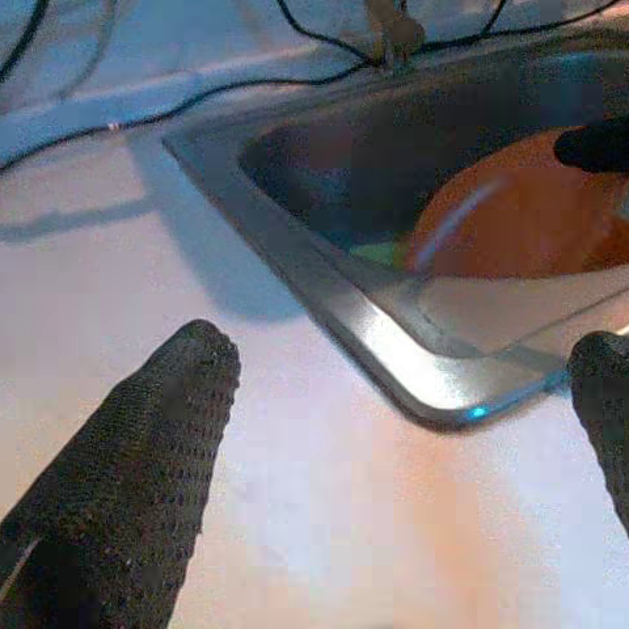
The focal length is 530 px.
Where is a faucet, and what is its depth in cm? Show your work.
Pixel: (401, 33)
Edge pixels: (382, 35), (418, 23)
Span in pixels = sqrt((418 - 382)^2 + (35 - 23)^2) = 38 px
Physical span: about 3.6 cm
Distance from the camera = focal length * physical span / span in pixels = 530 * 3.6 / 38 = 50.2 cm
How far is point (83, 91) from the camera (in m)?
0.472
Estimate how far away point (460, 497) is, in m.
0.148
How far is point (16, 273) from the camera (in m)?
0.284
